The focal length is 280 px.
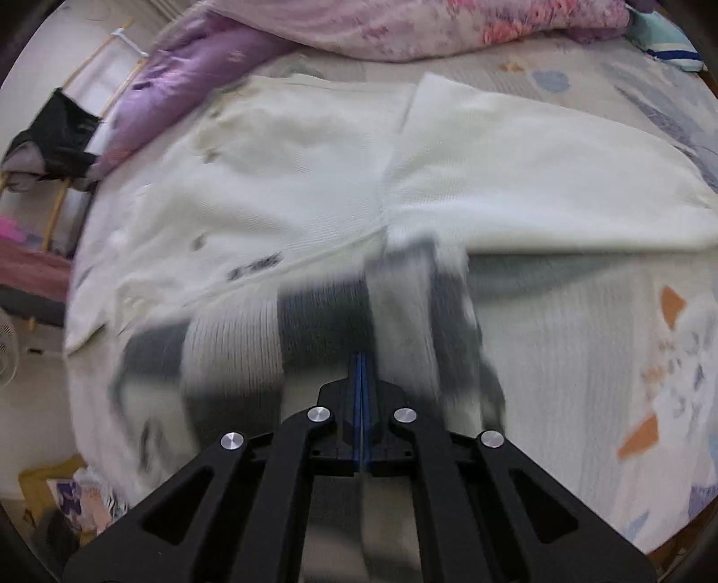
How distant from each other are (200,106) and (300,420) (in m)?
0.64

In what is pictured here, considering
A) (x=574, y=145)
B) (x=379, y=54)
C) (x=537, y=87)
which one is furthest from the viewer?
(x=379, y=54)

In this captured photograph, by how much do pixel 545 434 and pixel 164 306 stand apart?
41.6cm

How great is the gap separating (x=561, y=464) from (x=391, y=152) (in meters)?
0.32

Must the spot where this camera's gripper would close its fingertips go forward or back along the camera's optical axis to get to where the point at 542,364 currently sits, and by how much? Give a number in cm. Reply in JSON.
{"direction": "forward", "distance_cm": 4.0}

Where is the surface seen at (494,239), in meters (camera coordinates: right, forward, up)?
(0.097, 0.178, 0.038)

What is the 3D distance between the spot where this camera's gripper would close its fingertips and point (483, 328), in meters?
0.11

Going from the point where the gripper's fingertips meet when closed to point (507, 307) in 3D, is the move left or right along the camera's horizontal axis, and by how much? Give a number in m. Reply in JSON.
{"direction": "right", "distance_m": 0.112}

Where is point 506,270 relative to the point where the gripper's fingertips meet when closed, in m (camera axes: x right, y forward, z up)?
(0.115, 0.065, 0.054)

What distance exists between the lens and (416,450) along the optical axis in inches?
2.49

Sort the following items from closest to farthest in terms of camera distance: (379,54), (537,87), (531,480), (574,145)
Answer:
1. (531,480)
2. (574,145)
3. (537,87)
4. (379,54)

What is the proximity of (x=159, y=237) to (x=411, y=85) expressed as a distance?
38.9 cm

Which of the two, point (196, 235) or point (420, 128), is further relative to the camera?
point (196, 235)

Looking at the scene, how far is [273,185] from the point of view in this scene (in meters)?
0.26

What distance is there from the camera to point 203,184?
0.953 ft

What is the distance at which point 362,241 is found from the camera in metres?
0.22

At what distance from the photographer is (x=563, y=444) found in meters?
0.14

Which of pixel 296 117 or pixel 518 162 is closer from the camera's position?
pixel 518 162

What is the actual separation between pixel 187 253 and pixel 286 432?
299 mm

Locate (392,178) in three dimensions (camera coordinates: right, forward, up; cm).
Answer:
(3.1, 23.0, 10.1)

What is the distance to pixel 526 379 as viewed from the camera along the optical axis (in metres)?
0.17

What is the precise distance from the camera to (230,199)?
0.27 metres

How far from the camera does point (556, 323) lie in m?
0.17

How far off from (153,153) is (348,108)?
1.645ft

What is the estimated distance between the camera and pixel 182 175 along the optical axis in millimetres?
309

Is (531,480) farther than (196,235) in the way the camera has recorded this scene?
No

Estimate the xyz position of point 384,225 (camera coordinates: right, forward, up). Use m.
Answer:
(0.021, 0.215, 0.053)
